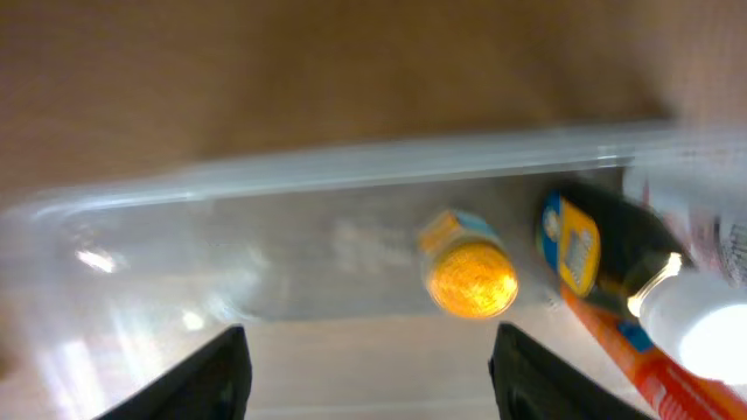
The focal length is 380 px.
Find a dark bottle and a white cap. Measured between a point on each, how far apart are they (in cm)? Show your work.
Dark bottle: pixel (608, 245), depth ≈ 15.5 cm
White cap: pixel (693, 308), depth ≈ 11.3 cm
Offset across the image ≈ 1.5 cm
Depth offset = 15.5 − 11.3 = 4.2 cm
Total distance = √(offset across the image² + depth offset²) = √(1.5² + 4.2²) = 4.5 cm
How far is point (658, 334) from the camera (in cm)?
12.1
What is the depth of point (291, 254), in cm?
23.5
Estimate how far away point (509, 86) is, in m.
0.203
